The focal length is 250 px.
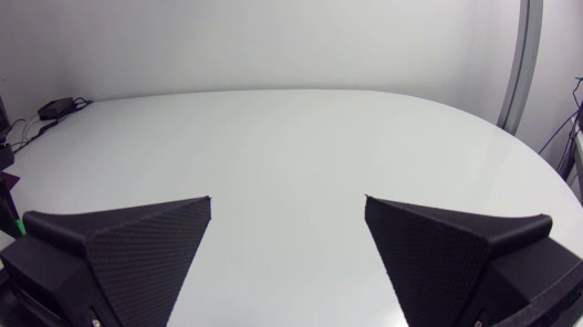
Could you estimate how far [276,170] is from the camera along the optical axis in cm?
43.6

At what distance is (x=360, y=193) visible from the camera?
0.38 meters

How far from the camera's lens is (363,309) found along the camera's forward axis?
23.5 centimetres

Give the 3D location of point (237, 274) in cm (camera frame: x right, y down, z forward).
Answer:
(-6.5, 13.6, 28.0)

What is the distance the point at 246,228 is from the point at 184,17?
65.8cm

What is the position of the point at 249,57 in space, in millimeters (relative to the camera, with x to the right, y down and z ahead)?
(-127, -314, 701)

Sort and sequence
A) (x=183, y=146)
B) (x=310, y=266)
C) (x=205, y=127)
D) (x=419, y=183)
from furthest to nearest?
(x=205, y=127), (x=183, y=146), (x=419, y=183), (x=310, y=266)

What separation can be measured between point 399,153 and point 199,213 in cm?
43.3

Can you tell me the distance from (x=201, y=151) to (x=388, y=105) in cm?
48.0

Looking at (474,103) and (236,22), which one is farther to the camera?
(474,103)

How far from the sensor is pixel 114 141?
548 mm

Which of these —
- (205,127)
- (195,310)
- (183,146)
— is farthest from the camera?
(205,127)

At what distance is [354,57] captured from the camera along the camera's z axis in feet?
2.21

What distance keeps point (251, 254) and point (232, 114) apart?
40.8 cm

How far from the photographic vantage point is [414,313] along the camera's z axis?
0.07 m

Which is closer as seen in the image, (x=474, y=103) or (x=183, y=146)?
(x=183, y=146)

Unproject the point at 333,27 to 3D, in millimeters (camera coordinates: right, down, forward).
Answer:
(119, -379, 623)

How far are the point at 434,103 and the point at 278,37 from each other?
0.49 metres

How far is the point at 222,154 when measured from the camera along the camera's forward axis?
48.2 centimetres

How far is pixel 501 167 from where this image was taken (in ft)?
1.27

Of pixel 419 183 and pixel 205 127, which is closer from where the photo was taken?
pixel 419 183

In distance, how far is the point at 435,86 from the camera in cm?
69.7

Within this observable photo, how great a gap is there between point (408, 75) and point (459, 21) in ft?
0.84
